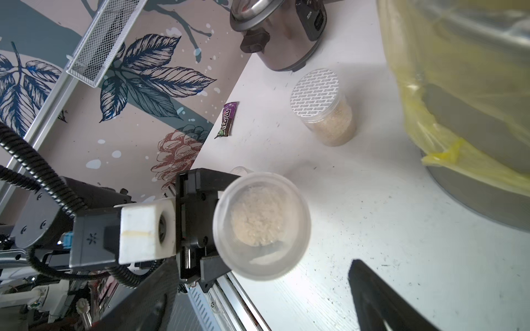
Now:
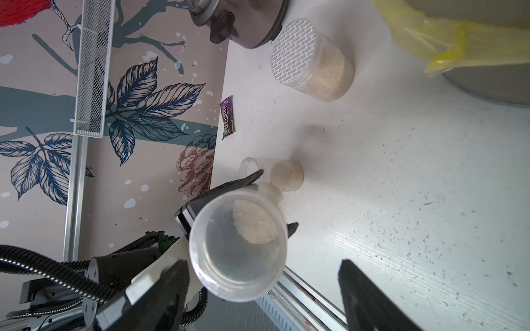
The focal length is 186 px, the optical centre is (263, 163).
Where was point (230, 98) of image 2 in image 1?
[236, 103]
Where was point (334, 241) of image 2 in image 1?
[294, 273]
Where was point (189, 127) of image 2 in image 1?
[186, 112]
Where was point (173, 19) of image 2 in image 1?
[209, 10]
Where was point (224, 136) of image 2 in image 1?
[218, 135]
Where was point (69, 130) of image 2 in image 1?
[60, 65]
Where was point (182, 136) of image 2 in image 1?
[175, 118]
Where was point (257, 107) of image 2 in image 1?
[260, 123]
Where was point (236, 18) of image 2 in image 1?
[270, 40]
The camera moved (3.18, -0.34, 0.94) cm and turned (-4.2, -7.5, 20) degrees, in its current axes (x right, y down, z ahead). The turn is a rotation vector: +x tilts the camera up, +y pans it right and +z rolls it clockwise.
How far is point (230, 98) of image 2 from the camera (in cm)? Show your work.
Same point in image 1: (236, 103)
Lens distortion: small
With the camera's turn undone = (236, 103) rotated by (4.2, 7.5, -20) degrees = (238, 98)
Shift in x = 238 − 230 = 8 px, too small to triangulate
Depth by eye ≈ 61.4 cm
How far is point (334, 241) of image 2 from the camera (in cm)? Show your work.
Same point in image 1: (294, 273)
Lens distortion: small, but non-square pixels can throw off triangulation
Depth by eye ≈ 33.6 cm
